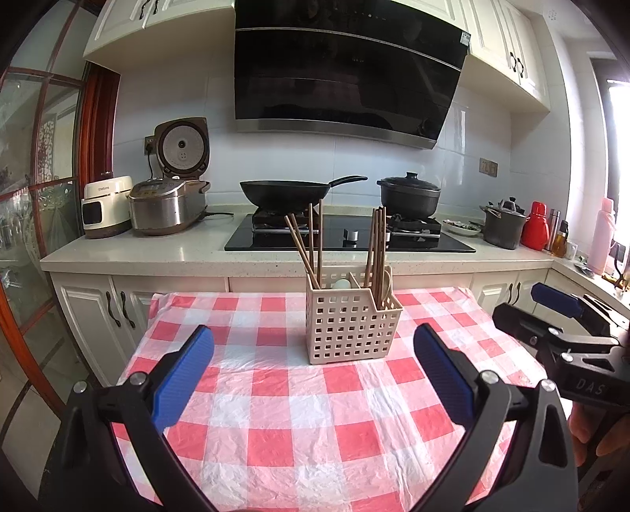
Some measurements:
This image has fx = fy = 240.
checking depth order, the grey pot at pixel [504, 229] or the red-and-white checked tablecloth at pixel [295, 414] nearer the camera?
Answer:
The red-and-white checked tablecloth
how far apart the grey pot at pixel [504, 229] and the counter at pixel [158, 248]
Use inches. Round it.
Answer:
Around 49 inches
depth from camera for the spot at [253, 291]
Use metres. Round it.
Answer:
Around 0.59 metres
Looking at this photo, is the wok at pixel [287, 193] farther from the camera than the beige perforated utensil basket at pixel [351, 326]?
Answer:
Yep
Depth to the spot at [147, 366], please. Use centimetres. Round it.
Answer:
Around 32 centimetres
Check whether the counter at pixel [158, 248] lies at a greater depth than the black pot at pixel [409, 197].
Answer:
Nope
